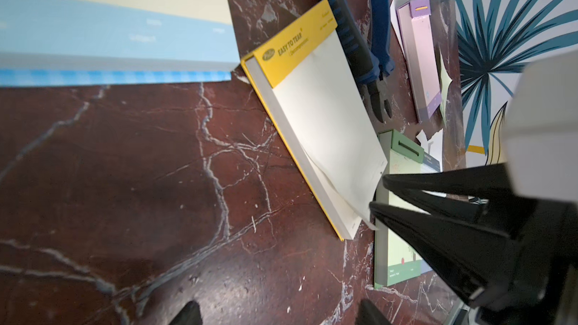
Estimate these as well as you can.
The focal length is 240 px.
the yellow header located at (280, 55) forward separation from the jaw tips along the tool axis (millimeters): 91
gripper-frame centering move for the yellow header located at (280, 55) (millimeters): right by 1, then up by 82
